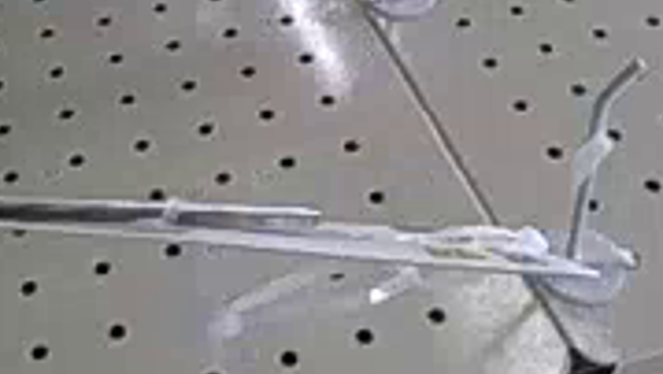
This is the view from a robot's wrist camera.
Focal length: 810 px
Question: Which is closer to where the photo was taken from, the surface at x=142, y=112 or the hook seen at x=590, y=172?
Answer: The hook seen at x=590, y=172

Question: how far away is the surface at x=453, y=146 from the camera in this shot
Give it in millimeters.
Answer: Approx. 359 mm

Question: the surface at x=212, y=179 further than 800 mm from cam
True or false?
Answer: False

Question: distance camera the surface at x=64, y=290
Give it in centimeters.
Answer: Approx. 30 cm

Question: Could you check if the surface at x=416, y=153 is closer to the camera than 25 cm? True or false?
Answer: False

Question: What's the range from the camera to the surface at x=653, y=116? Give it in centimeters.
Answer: Approx. 38 cm

